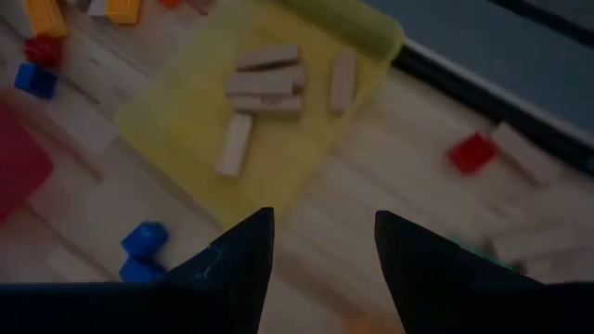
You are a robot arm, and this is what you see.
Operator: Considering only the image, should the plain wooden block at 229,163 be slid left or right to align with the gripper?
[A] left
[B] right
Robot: [B]
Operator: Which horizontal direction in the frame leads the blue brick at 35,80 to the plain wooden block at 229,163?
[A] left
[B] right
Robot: [B]
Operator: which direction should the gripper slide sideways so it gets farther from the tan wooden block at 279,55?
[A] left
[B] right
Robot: [B]
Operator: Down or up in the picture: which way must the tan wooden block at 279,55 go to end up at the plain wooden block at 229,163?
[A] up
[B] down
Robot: [B]
